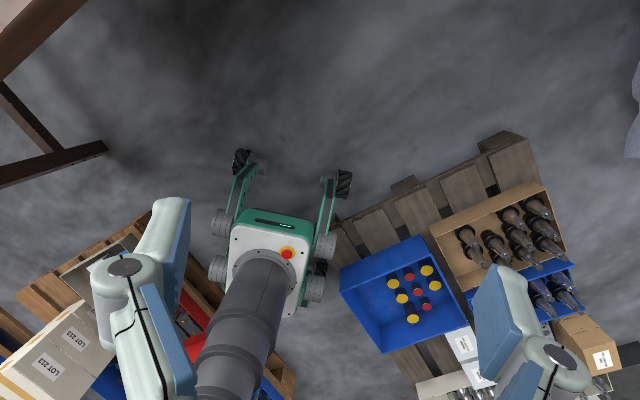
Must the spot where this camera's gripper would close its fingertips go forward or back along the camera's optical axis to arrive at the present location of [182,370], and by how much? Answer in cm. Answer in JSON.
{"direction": "back", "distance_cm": 6.8}

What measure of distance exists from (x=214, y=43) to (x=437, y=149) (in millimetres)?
886

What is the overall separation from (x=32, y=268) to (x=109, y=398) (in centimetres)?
75.8

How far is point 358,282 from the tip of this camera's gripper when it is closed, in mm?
937

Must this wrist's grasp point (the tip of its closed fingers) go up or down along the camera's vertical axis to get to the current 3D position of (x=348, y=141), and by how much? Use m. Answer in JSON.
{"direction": "up", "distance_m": 0.246}

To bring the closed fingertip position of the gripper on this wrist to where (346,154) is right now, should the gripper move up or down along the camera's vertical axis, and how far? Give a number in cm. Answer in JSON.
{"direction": "up", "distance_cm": 20.0}

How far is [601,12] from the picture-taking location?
2.898ft

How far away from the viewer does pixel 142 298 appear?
70mm

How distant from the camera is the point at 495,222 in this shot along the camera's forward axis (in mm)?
1026

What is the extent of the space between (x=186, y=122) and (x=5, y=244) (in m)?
1.185

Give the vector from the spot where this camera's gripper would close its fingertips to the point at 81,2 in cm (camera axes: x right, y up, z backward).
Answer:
(-25.1, 22.4, -16.7)

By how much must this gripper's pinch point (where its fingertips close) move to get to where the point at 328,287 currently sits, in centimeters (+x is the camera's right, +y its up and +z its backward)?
(3.3, -39.9, -125.2)

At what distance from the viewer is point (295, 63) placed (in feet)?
3.265

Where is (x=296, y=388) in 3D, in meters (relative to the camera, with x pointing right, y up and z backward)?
(-0.139, -1.115, -1.691)

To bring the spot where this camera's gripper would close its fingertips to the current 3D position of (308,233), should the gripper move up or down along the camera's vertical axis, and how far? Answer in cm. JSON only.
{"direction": "down", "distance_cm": 7.7}

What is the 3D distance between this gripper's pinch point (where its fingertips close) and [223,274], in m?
0.920

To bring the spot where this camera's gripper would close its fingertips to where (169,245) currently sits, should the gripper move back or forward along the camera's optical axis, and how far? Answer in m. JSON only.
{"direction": "back", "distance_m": 0.036}

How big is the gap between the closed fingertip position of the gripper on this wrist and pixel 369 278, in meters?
0.924

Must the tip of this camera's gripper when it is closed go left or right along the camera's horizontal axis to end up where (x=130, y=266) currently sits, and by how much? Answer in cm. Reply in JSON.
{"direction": "left", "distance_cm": 5.8}

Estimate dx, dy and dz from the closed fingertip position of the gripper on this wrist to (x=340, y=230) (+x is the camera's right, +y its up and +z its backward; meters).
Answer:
(0.070, -0.093, -0.959)
